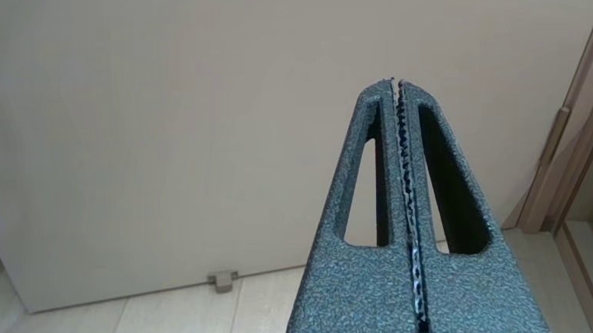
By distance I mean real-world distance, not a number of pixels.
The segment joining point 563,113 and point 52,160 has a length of 77.5 centimetres.
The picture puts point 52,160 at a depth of 70.0 centimetres.
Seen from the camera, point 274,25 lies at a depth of 62.2 centimetres.
